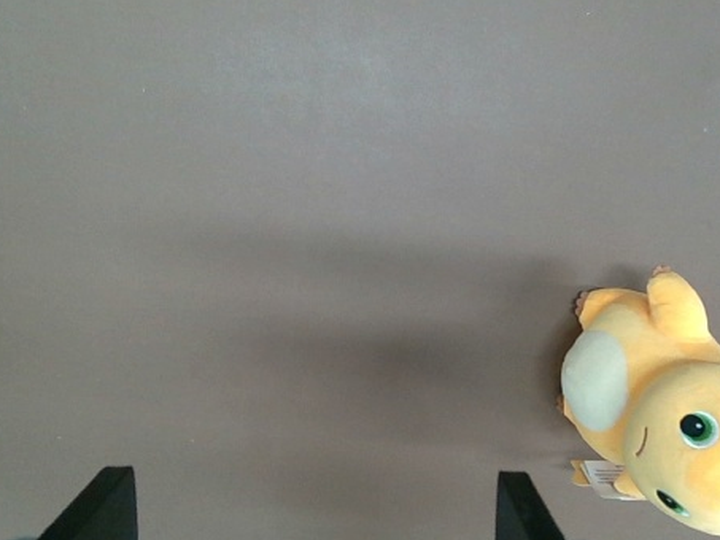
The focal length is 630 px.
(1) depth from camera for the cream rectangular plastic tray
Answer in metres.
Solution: not in the image
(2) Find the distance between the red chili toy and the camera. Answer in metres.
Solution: not found
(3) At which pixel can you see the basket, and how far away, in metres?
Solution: no basket in this image
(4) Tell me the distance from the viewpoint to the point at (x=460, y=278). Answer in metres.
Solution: 0.587 m
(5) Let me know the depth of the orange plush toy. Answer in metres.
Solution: 0.427 m
